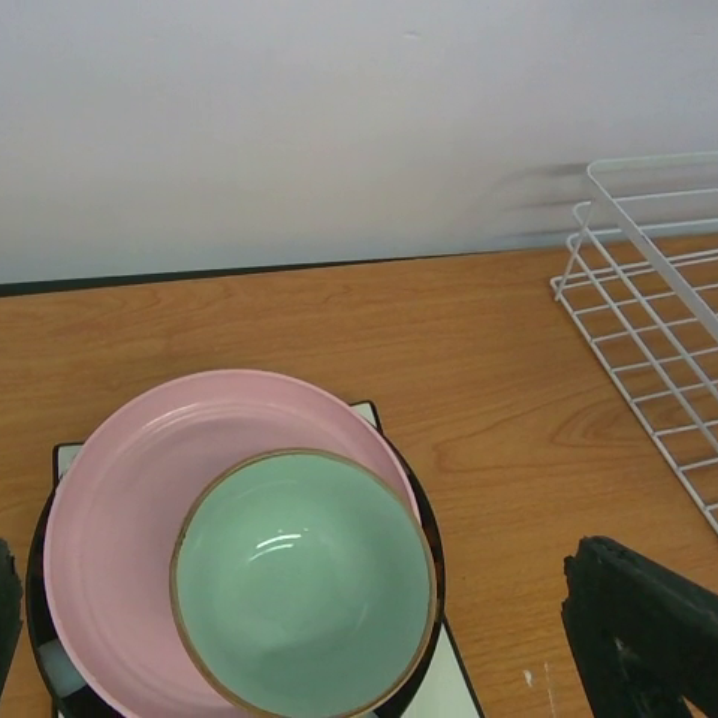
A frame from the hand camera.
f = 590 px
Relative to the end effector, the pink plate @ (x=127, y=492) falls on the left.
To aim directly at the mint-green bowl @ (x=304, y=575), the end effector must shift, in its own camera frame, down.
The forward offset of the pink plate from the gripper's fingertips along the gripper's pointing direction is 20.0 cm.
The off-center distance of the mint-green bowl from the gripper centerline is 0.9 cm right.
The forward offset of the mint-green bowl from the gripper's fingertips along the gripper's pointing direction is 15.1 cm.
